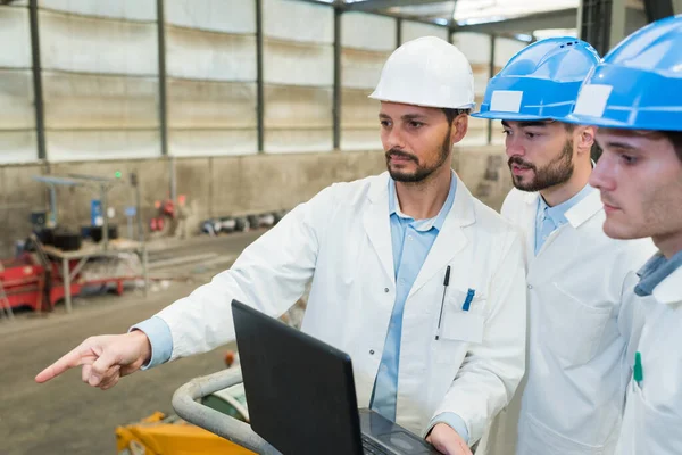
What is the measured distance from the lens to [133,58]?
32.6 ft

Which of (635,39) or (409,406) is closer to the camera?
(635,39)

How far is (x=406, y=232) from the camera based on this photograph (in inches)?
77.0

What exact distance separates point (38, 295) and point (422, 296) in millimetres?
6169

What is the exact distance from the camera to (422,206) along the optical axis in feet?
6.48

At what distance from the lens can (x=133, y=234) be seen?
10.1 m

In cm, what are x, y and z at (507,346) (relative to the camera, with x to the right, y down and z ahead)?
(51, 36, 182)

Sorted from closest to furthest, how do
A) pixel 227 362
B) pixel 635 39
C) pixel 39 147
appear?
pixel 635 39 → pixel 227 362 → pixel 39 147

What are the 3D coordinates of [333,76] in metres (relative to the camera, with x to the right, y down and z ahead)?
(-0.16, -3.27, 12.98)

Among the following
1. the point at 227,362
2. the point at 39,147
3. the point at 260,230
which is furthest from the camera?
the point at 260,230

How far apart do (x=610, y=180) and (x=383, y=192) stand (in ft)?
2.88

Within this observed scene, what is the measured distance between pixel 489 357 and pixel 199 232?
966 cm

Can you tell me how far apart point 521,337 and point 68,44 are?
9288 mm

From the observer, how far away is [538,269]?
2018 mm

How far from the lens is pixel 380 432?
1.44 m

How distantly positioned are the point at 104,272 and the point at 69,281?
0.42 metres

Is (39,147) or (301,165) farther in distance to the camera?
(301,165)

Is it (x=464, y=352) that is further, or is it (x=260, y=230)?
(x=260, y=230)

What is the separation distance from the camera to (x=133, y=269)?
7531 millimetres

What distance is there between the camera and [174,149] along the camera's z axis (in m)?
10.7

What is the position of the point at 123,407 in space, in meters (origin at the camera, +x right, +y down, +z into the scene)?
(-1.73, 1.44, 4.76)

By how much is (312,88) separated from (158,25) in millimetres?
3538

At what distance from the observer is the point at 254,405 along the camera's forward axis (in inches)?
53.1
